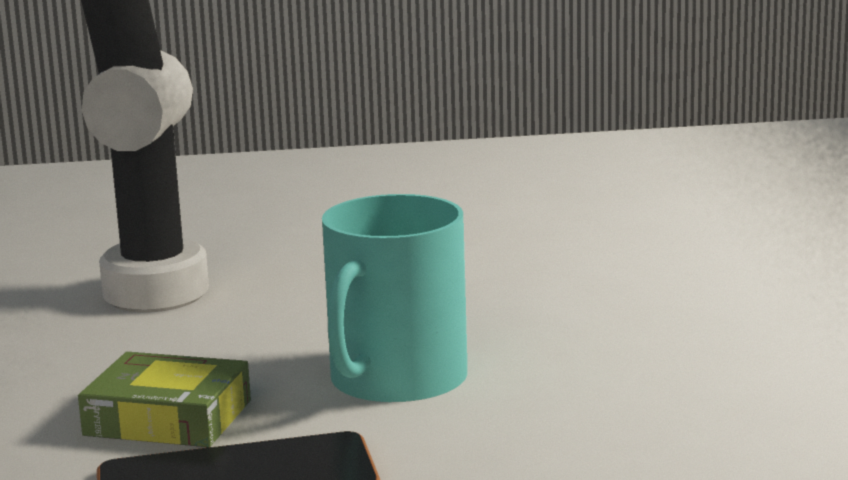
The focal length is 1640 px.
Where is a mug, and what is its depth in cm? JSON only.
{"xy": [395, 296], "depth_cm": 101.6}
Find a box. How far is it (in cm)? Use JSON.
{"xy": [165, 399], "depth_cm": 98.5}
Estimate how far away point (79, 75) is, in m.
3.056
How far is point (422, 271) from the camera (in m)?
1.015
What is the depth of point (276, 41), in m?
3.140
